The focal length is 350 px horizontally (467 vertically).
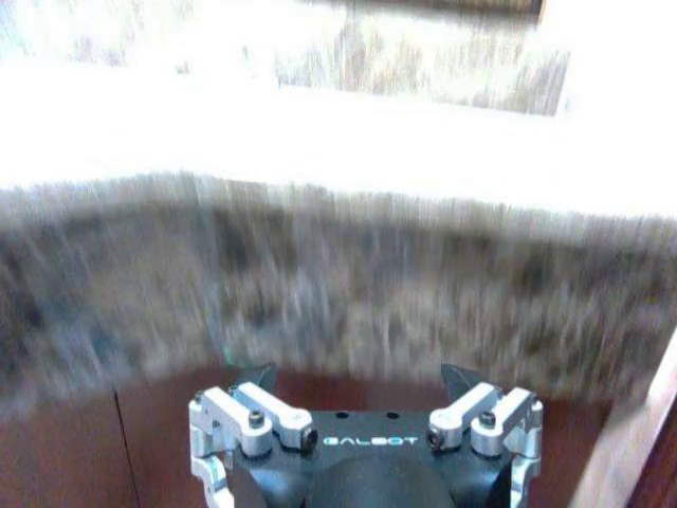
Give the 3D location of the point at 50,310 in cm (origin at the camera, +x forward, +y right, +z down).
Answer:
(36.4, -30.9, 4.0)

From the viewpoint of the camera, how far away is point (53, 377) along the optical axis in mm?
405

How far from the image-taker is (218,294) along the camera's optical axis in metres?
0.400

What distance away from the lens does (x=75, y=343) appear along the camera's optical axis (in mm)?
394

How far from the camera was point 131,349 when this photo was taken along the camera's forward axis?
42.2 cm

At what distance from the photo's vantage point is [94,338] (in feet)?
1.309

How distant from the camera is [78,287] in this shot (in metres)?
0.363

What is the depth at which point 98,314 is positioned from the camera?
1.267 ft

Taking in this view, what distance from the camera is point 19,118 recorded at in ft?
1.337

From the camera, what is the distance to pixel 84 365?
412 mm
